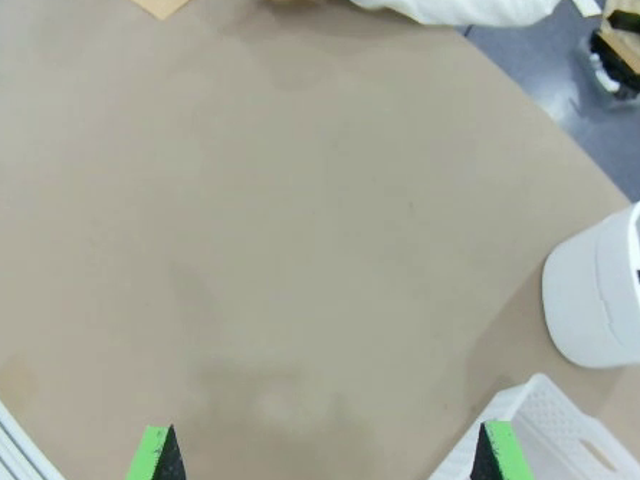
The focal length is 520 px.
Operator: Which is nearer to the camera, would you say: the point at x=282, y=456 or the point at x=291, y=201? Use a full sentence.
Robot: Of the point at x=291, y=201 and the point at x=282, y=456, the one nearer the lens is the point at x=282, y=456.
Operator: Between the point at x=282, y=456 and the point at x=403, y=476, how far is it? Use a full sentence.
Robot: The straight-line distance between the point at x=403, y=476 and the point at x=282, y=456 is 104 mm.
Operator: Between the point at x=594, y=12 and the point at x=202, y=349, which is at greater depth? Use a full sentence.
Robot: Of the point at x=594, y=12 and the point at x=202, y=349, the one with the larger depth is the point at x=594, y=12.
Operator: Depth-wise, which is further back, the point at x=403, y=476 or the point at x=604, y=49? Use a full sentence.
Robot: Between the point at x=604, y=49 and the point at x=403, y=476, the one that lies farther from the camera is the point at x=604, y=49.
